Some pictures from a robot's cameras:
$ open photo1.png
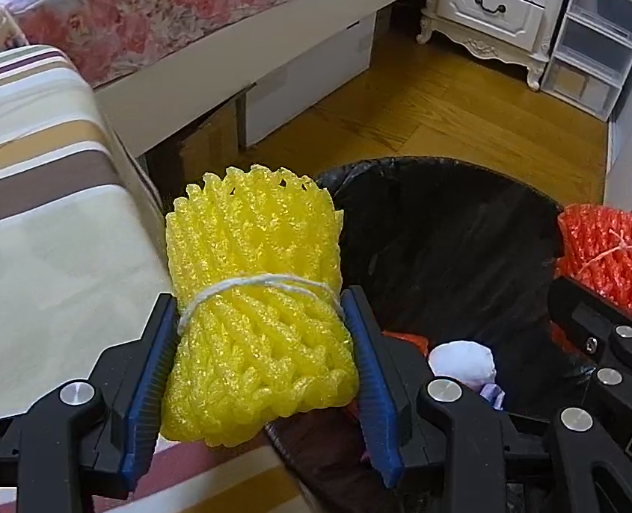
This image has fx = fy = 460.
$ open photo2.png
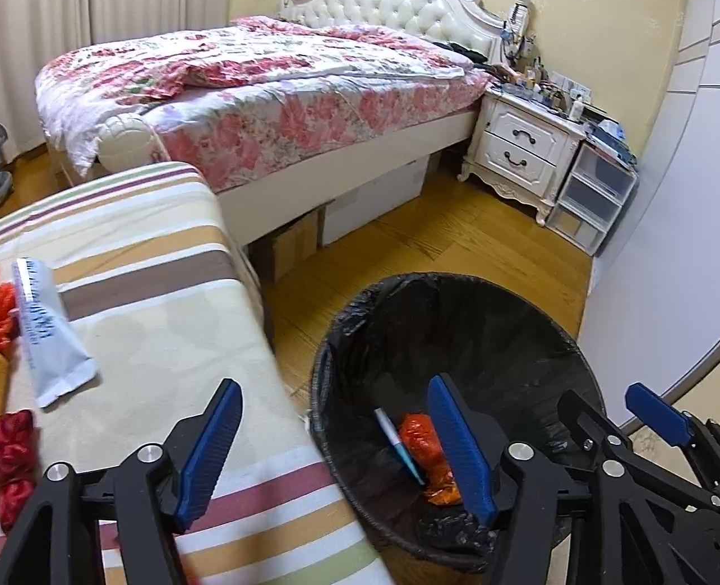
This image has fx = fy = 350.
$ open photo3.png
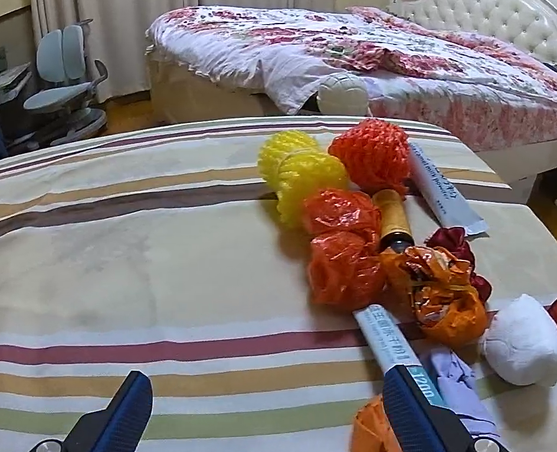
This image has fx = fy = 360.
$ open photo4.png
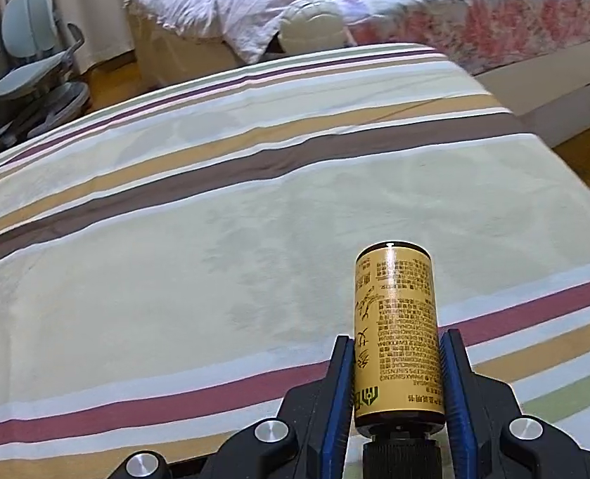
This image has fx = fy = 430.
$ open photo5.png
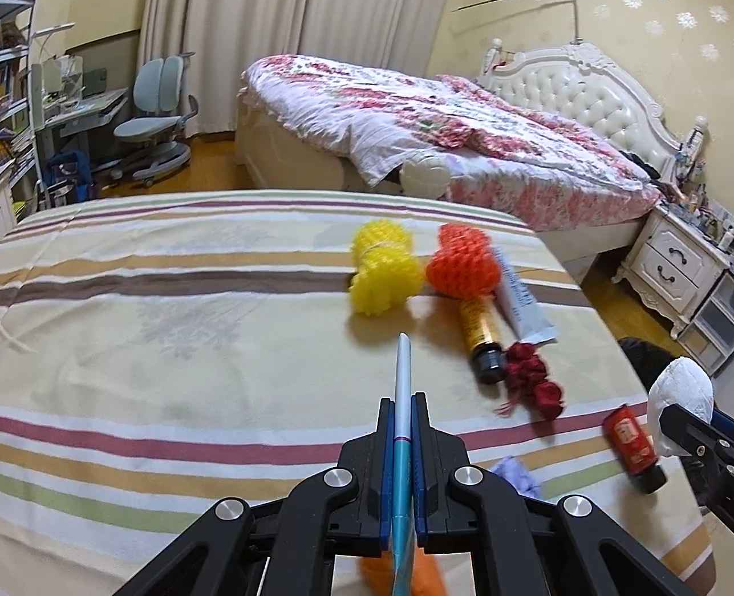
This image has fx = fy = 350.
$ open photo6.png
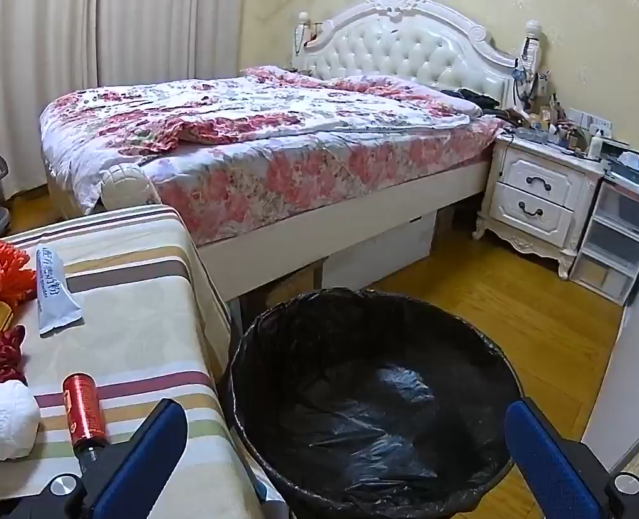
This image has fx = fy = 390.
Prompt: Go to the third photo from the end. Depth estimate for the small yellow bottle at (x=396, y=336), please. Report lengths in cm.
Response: approximately 10.5 centimetres

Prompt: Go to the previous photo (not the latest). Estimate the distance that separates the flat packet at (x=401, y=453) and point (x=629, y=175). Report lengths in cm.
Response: approximately 177.7 centimetres

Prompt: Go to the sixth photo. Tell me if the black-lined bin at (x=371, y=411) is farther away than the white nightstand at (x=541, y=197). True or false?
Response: false

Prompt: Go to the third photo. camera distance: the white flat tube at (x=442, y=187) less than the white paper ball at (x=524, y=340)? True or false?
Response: false

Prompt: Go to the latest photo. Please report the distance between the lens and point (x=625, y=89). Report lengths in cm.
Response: approximately 137.2 centimetres

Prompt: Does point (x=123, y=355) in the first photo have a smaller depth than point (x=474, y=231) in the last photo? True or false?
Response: true

